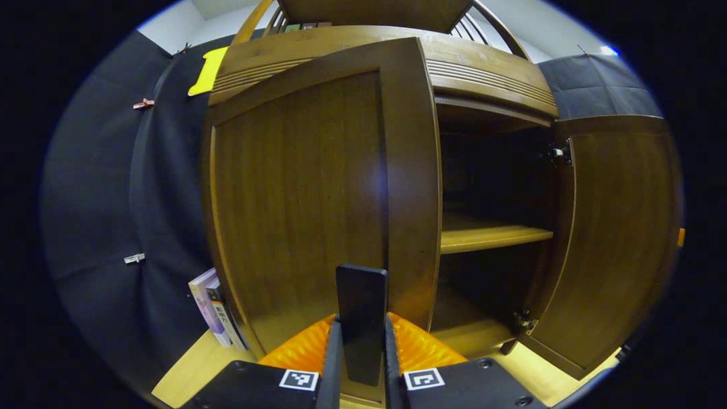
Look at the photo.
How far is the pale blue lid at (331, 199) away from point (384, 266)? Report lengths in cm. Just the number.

no pale blue lid in this image

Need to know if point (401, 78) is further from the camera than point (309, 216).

no

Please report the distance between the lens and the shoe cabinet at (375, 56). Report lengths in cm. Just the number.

10.3

